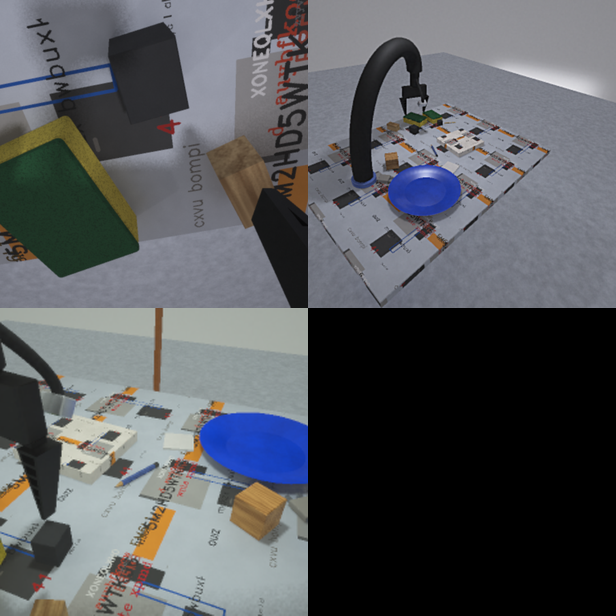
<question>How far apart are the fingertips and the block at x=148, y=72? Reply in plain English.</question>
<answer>7.0 cm.</answer>
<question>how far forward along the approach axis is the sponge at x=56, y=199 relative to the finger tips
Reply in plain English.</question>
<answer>Around 6.6 cm to go.</answer>
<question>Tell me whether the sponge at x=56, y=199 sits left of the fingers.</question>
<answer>Yes.</answer>
